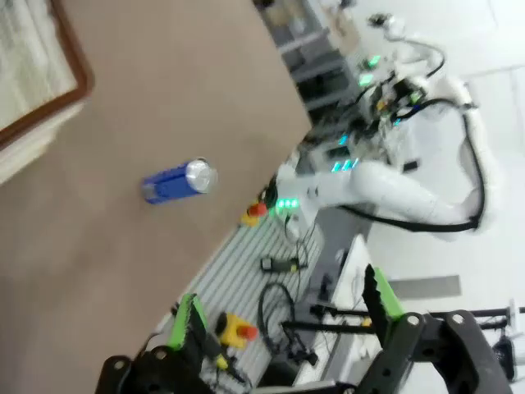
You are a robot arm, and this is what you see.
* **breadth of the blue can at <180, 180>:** 4.6 cm
